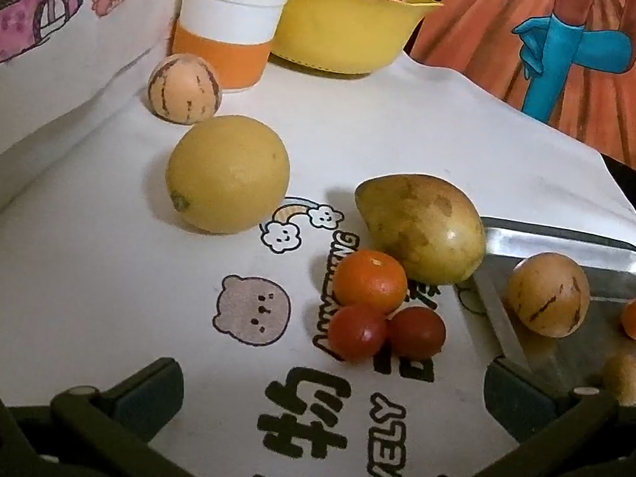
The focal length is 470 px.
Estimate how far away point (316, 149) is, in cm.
32.0
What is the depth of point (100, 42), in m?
0.207
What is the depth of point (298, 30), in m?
0.377
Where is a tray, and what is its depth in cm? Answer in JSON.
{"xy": [621, 273], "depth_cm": 31.1}
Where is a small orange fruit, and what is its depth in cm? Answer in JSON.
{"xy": [373, 279], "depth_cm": 20.0}
